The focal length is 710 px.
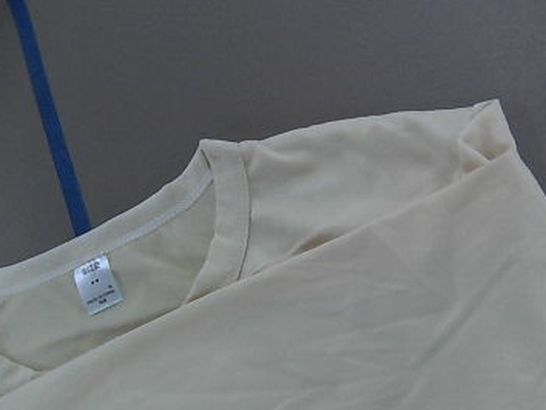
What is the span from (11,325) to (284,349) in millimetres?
153

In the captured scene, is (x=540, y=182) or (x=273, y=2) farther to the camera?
(x=273, y=2)

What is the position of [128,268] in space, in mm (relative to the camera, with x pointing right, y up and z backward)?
(-72, -32, -361)

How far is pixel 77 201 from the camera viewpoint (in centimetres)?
38.3

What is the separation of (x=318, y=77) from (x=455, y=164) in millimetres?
82

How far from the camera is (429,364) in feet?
0.97

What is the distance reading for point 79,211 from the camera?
0.38 metres

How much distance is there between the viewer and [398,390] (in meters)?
0.30

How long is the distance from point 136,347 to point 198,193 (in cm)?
8.1

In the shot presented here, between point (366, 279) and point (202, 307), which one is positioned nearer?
point (366, 279)

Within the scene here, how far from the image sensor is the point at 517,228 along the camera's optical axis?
287 mm

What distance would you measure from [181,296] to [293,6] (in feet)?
0.51

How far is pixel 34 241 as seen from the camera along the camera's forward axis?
0.39 meters

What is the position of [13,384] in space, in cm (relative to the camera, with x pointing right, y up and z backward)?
(-13.3, -9.2, -36.8)

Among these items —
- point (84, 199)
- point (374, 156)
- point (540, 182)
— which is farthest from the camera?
point (84, 199)

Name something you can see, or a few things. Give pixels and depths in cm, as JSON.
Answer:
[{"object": "collar", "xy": [221, 224], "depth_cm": 34.8}]

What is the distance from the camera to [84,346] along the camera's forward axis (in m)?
0.36

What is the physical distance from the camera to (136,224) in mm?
365
